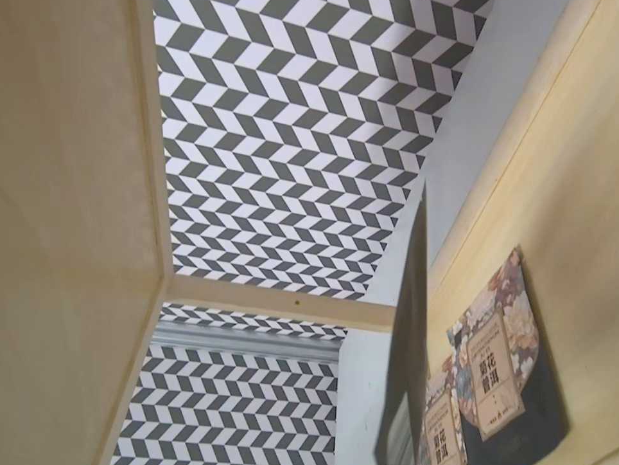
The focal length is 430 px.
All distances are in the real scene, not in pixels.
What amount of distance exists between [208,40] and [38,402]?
0.335 m

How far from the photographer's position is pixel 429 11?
0.367 metres

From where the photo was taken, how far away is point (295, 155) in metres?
0.500

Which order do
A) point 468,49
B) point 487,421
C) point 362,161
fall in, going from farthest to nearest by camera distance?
point 362,161
point 468,49
point 487,421

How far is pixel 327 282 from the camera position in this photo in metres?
0.682

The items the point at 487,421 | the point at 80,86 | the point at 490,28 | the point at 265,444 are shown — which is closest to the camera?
the point at 80,86

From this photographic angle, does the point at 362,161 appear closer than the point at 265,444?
Yes

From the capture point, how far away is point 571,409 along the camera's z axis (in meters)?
0.151

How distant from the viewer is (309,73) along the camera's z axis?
424 millimetres

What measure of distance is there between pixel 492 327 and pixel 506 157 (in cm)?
8.7

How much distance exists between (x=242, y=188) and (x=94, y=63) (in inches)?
14.67

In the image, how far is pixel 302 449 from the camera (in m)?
0.720

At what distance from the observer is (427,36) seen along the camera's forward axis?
0.382 m

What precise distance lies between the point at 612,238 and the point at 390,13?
0.296 metres

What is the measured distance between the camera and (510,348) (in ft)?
0.631

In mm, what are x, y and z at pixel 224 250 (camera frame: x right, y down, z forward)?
(-118, 26, 645)

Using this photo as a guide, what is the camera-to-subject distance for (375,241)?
59.6cm

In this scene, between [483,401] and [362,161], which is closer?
[483,401]

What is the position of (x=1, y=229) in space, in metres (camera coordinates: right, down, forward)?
(-0.087, -0.001, 0.135)

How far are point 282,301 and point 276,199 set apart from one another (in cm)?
24.1

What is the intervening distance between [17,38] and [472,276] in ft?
0.737

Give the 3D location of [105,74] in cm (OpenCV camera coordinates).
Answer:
(-8.1, -6.0, 18.6)

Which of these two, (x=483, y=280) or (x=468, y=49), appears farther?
(x=468, y=49)
